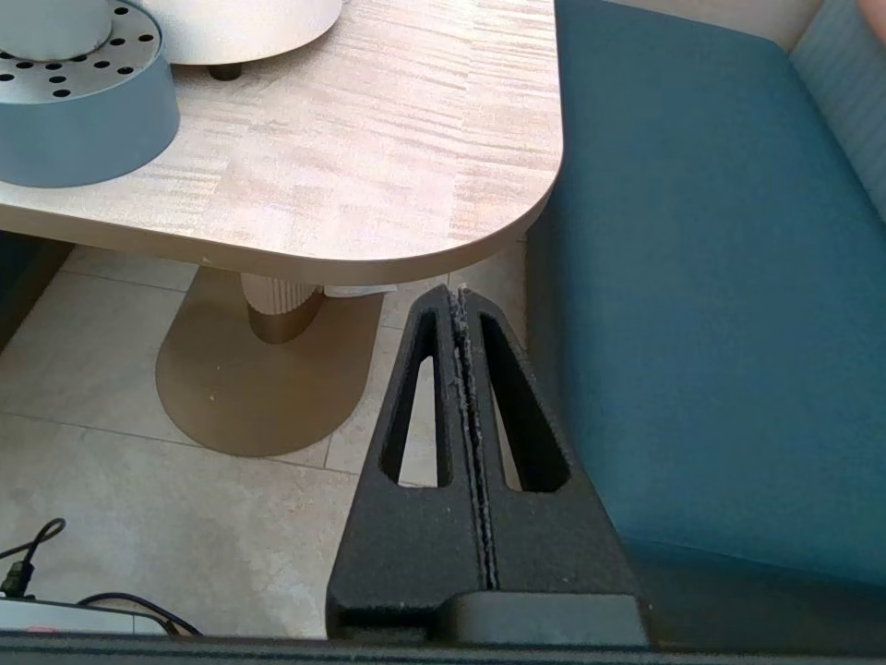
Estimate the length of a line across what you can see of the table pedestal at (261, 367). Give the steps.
True span ≈ 38.8 cm
Endpoints: (159, 352), (365, 383)
Apparent span = √((365 − 159)² + (383 − 352)²) = 208 px
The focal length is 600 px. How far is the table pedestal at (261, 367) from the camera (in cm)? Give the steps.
Distance = focal length × true span ÷ apparent span = 600 × 38.8 ÷ 208 = 111.9 cm
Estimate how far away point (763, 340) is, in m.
0.678
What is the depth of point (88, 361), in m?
1.083
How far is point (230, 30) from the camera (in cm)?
36.3
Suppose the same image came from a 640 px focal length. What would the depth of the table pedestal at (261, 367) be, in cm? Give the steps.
Distance = focal length × true span ÷ apparent span = 640 × 38.8 ÷ 208 = 119.4 cm
